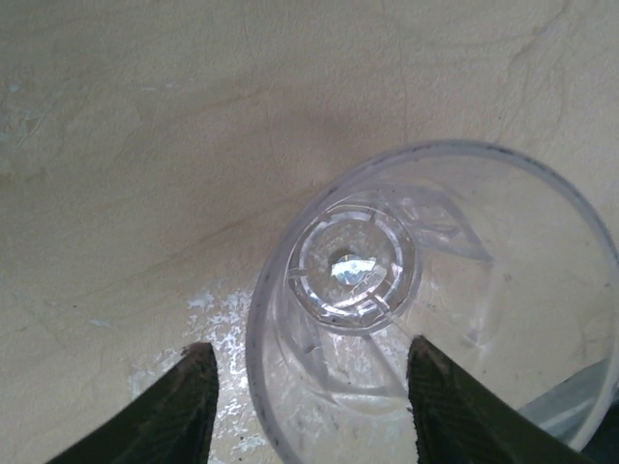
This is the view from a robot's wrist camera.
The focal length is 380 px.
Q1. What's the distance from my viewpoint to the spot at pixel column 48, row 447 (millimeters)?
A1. Approximately 158 millimeters.

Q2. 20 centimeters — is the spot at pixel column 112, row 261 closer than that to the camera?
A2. Yes.

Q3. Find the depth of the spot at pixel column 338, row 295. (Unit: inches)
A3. Approximately 6.5 inches.

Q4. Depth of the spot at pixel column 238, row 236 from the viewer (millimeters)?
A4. Approximately 159 millimeters.

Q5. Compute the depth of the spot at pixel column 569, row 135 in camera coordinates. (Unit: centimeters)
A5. Approximately 17.2 centimeters.

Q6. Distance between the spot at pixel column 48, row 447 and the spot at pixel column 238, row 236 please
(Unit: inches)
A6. Approximately 4.7 inches.

